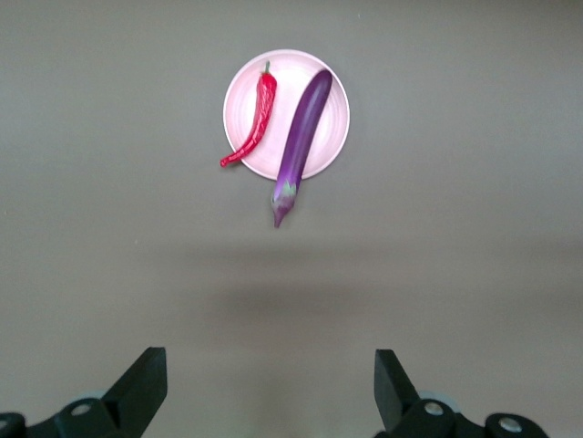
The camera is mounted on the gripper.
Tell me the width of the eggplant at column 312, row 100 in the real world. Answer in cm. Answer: about 3.7 cm
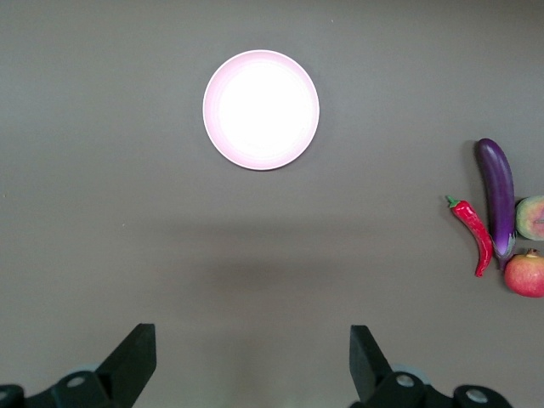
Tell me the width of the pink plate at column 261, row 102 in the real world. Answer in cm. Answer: about 19.7 cm
